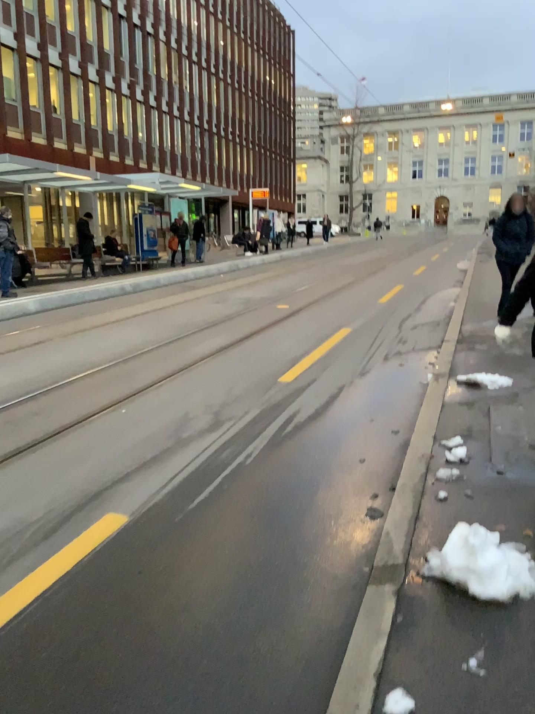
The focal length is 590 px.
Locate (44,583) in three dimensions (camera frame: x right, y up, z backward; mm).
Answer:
(-981, -1033, -2623)

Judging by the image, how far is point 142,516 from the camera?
10.6ft

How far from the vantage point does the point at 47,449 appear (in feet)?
14.2

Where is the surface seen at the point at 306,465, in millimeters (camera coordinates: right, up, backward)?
(259, -752, -3828)

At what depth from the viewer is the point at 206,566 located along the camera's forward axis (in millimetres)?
2729

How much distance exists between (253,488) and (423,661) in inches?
66.5

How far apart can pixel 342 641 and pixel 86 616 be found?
1.03 meters

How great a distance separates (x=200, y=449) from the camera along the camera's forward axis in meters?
4.23

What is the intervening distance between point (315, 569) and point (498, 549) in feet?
2.60

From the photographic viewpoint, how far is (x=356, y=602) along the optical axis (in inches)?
94.6

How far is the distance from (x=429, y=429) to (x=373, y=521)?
135cm

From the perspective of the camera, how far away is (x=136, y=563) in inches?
109

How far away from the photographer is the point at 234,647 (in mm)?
2195

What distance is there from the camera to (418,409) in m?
4.78

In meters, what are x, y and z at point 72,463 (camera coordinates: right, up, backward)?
(-1.32, -0.77, -4.03)

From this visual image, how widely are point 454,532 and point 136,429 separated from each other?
9.49 feet

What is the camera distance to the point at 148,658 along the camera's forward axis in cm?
215
